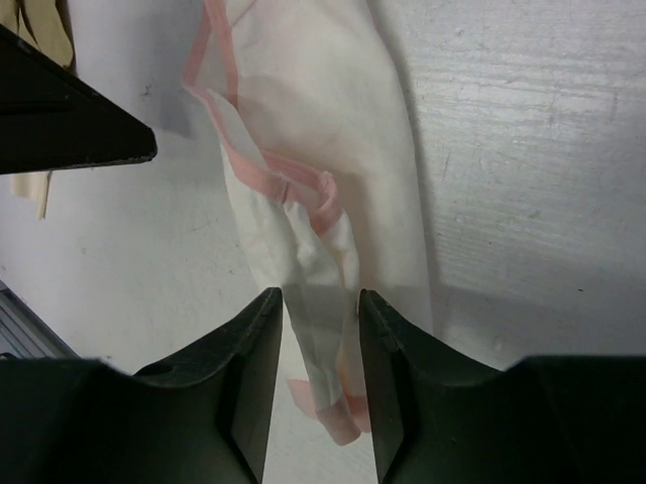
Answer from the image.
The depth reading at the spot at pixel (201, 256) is 25.8 centimeters.
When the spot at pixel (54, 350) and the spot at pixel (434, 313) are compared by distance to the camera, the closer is the spot at pixel (434, 313).
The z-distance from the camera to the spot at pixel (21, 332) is 54.0 centimeters.
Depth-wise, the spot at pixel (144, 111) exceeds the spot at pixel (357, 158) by 10.3 centimeters.
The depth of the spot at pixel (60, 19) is 30.4 centimeters.
